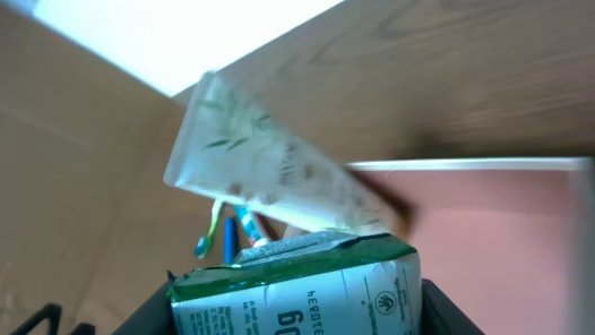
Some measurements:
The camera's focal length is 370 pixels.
<question>How far is the spot at (207, 249) from me, looking through this camera, in centimetres?</question>
<answer>53.3 cm</answer>
<question>How far is the spot at (67, 212) from me, looking through this camera, in centimetres?</question>
<answer>85.5 cm</answer>
<question>How far is the spot at (212, 243) from me, looking through this camera, in centimetres?</question>
<answer>53.6 cm</answer>
<question>How far is the spot at (272, 317) from me, looking through this camera, in centimetres?</question>
<answer>6.8 cm</answer>
<question>How far is the spot at (453, 171) from me, looking through this camera, in centimetres?</question>
<answer>21.9 cm</answer>
